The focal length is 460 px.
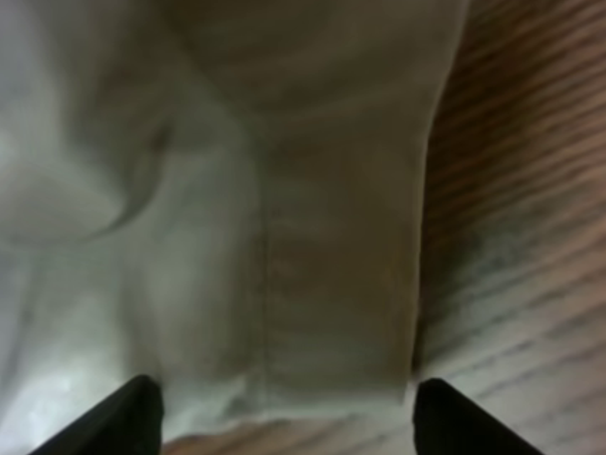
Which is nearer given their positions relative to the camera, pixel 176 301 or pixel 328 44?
pixel 328 44

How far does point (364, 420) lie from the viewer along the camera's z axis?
10.8cm

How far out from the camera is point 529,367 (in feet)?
0.329

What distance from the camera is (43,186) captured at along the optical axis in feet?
0.289

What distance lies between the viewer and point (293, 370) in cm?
10.1

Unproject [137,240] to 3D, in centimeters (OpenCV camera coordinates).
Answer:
(-3.4, 0.3, 9.3)

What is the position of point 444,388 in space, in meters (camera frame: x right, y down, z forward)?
(0.026, 0.030, 0.085)

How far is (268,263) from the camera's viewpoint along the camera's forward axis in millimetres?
93

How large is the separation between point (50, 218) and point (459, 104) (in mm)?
81

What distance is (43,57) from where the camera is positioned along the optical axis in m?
0.078

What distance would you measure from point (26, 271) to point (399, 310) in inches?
3.11

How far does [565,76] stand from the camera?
0.256 ft

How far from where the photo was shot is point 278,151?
85 millimetres

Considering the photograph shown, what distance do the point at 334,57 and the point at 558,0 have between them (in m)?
0.036

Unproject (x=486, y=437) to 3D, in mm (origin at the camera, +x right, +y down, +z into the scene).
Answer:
(27, 30, 67)

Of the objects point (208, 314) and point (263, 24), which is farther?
point (208, 314)

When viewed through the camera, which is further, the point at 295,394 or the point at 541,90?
the point at 295,394

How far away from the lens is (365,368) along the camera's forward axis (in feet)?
0.331

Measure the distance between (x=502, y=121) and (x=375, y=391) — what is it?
6.2cm

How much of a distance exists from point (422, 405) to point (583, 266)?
4.1cm

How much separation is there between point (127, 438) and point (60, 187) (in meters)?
0.048
